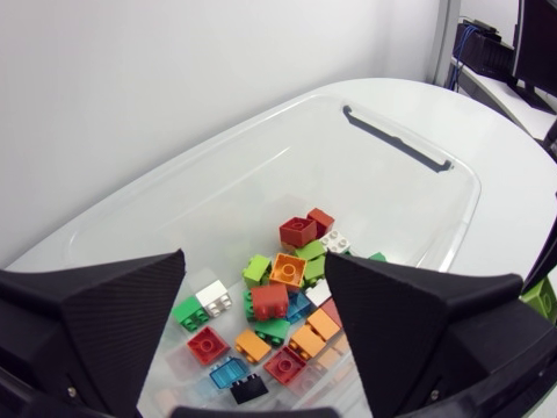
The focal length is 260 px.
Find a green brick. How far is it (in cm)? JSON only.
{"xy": [270, 329], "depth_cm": 23.1}
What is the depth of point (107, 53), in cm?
31.3
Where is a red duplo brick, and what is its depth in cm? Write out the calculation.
Location: (268, 295)
Opposite edges: (253, 303), (288, 299)
Size in pixels = sqrt((288 - 253)**2 + (303 - 299)**2) = 35 px
Physical size ~ 3.2 cm
Depth = focal length * physical size / size in pixels = 260 * 3.2 / 35 = 23.8 cm
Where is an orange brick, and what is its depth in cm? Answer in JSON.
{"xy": [250, 346], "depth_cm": 22.0}
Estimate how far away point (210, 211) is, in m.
0.229
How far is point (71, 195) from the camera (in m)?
0.390
